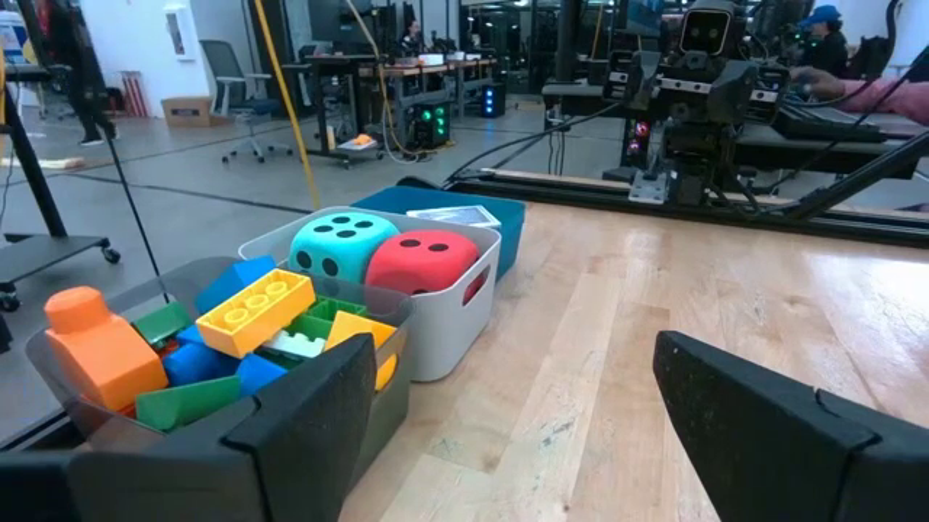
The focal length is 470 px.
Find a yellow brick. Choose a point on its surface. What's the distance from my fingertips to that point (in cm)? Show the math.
Where the fingertips would meet: at (512, 347), depth ~ 11.0 cm
Yellow brick: at (259, 311), depth ~ 28.4 cm
Ahead = object depth - fingertip depth = 28.4 - 11.0 = 17.4 cm
Right of the fingertips ~ -13.7 cm
Down from the fingertips ~ 0.9 cm
Total distance = sqrt(ahead**2 + right**2 + down**2) = sqrt(17.4**2 + (-13.7)**2 + 0.9**2) = 22.2 cm
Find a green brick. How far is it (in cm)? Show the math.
Location: (169, 408)
Edge pixels: (137, 415), (238, 395)
Span in the image = sqrt((238 - 137)**2 + (415 - 395)**2) = 103 px
Actual span ~ 5.1 cm
Distance from the camera = focal length * actual span / span in the image = 470 * 5.1 / 103 = 23.3 cm
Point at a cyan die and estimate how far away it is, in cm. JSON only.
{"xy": [337, 241], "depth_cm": 39.8}
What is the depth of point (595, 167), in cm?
369.8
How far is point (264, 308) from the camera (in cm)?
28.7
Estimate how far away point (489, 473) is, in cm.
28.3
